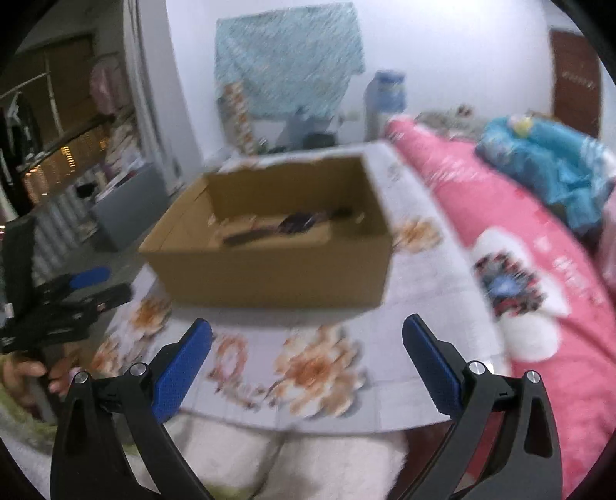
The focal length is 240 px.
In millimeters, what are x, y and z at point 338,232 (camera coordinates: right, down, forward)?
(56, -37, 393)

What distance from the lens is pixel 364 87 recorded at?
5.403 ft

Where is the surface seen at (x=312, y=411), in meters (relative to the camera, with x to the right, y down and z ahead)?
(0.007, 0.156, 0.199)

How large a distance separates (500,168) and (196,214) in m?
0.747

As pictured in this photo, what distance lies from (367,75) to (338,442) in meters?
2.270

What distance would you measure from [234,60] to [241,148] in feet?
2.946

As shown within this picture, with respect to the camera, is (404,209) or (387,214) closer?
(387,214)

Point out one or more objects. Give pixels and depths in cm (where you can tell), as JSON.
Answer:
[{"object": "bracelet", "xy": [230, 357]}, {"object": "box", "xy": [277, 265], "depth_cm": 23.4}]

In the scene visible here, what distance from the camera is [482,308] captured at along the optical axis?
22.3 cm

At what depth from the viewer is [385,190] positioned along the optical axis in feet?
1.539

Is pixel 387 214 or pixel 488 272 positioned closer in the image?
pixel 387 214

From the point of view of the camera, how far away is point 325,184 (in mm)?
399

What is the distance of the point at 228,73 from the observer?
1620 millimetres

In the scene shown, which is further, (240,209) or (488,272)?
(240,209)

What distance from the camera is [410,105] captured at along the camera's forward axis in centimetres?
165.2

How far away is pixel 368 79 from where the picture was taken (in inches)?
62.64

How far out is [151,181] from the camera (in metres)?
1.346

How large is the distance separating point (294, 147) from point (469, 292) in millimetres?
2115
